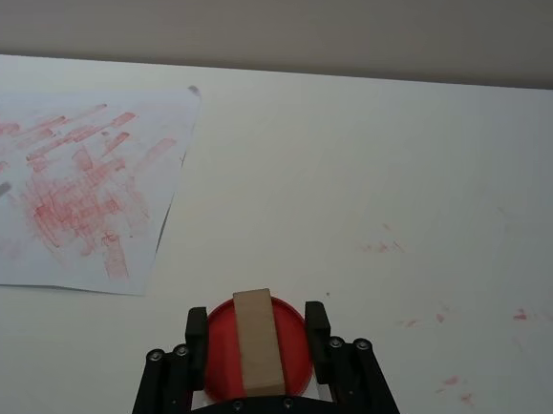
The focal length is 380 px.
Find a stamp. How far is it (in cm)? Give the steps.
Position in the image: (261, 341)
Opposite edges: (239, 345), (277, 341)
Span in the image = √((277 - 239)² + (345 - 341)²) = 38 px
Physical span ≈ 1.6 cm
Distance = focal length × physical span / span in the image = 380 × 1.6 / 38 = 16.0 cm
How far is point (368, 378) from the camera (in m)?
0.135
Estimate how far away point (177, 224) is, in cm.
26.5
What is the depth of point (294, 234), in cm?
25.2
